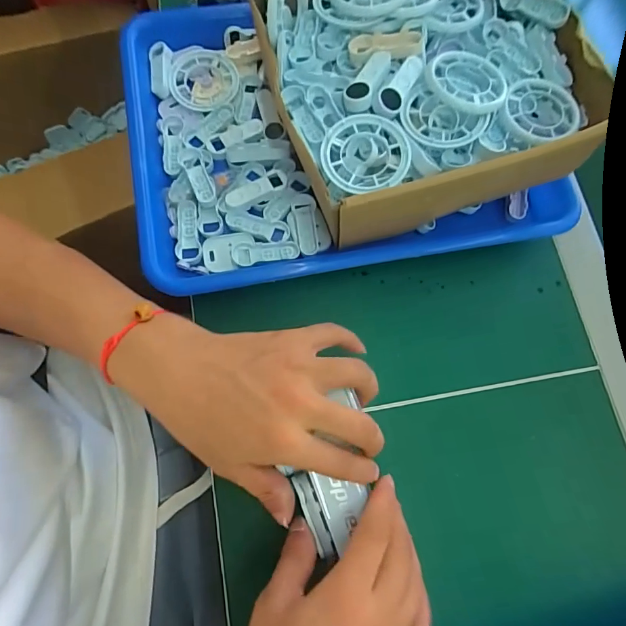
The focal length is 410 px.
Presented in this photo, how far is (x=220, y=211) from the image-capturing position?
32.2cm

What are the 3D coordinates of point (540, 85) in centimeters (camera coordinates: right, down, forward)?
(15.9, -15.9, 28.8)

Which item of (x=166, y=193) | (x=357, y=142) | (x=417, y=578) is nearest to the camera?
(x=417, y=578)

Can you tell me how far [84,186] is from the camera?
23.73 inches

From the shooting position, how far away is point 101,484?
0.971 feet

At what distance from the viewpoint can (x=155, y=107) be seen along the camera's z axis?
346 millimetres

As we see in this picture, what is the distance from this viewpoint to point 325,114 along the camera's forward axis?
287 millimetres

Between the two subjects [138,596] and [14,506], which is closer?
[14,506]

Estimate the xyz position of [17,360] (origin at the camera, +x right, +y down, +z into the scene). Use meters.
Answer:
(-0.227, 0.036, 0.317)

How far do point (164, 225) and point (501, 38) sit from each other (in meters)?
0.283

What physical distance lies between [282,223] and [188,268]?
7.9cm

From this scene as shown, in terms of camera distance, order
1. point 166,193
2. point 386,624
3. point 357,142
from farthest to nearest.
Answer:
point 166,193 → point 357,142 → point 386,624

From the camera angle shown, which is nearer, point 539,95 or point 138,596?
point 539,95

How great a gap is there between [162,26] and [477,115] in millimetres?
267

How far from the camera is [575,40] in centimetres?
28.6

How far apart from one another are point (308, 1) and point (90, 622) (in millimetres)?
465

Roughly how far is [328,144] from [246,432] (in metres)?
0.186

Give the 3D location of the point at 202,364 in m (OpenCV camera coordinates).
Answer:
(-0.059, 0.027, 0.222)

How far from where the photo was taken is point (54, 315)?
238mm

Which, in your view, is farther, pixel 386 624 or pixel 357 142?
pixel 357 142

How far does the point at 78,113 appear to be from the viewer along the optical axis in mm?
732

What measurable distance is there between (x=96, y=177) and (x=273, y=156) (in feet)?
1.317

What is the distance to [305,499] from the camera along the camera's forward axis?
9.85 inches
